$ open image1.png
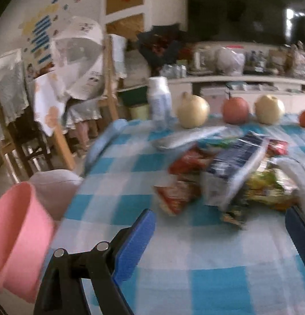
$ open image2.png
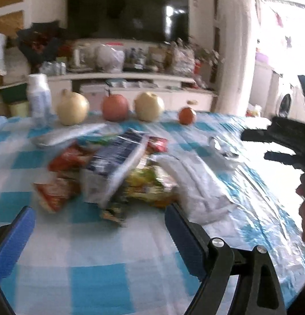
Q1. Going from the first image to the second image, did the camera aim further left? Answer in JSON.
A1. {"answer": "no"}

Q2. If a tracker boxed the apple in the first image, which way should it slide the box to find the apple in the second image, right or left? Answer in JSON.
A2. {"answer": "left"}

